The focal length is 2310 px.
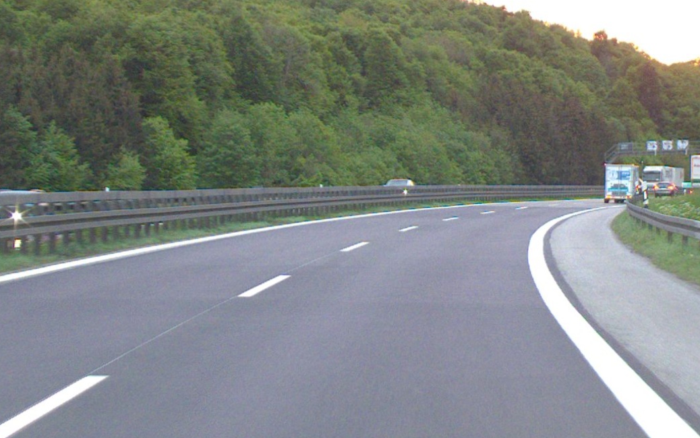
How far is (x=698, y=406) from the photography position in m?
15.8

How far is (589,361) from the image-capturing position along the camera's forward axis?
19.6 metres

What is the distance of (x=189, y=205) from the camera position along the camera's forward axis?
191 ft

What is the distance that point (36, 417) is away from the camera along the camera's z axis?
47.7 ft

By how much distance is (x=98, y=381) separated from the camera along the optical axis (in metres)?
17.0

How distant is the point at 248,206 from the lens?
213 ft

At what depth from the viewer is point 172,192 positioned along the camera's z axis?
54.2 meters

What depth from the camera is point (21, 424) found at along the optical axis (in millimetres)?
14090
